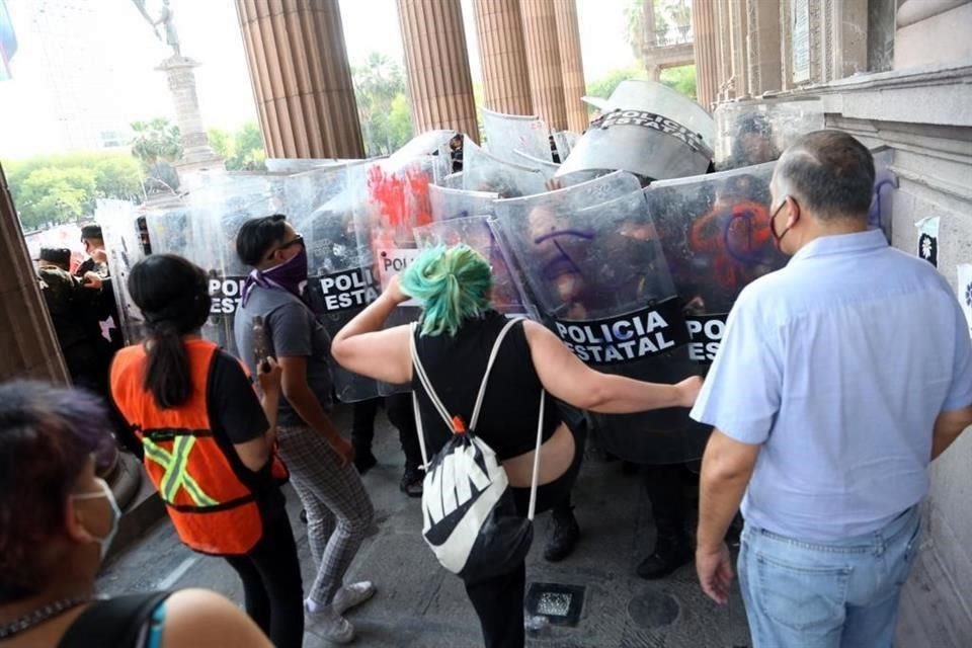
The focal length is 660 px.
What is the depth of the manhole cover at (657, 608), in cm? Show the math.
Edges: (627, 608), (680, 608)
Actual span ≈ 22.4 cm
Span in pixels = 680 − 627 = 53 px
Depth = focal length × actual span / span in pixels = 660 × 22.4 / 53 = 278.9 cm
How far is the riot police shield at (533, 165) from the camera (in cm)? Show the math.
Edges: (513, 151), (558, 168)
Actual span ≈ 30.4 cm
Span in pixels = √((558 − 513)² + (168 − 151)²) = 48 px
Depth = focal length × actual span / span in pixels = 660 × 30.4 / 48 = 418.0 cm
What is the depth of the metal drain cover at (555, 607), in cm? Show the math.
Edges: (526, 604), (583, 604)
Actual span ≈ 25.3 cm
Span in pixels = 583 − 526 = 57 px
Depth = focal length × actual span / span in pixels = 660 × 25.3 / 57 = 292.9 cm
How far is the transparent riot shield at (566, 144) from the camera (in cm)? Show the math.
Edges: (563, 130), (563, 162)
Actual span ≈ 35.2 cm
Span in pixels = 162 − 130 = 32 px
Depth = focal length × actual span / span in pixels = 660 × 35.2 / 32 = 726.0 cm
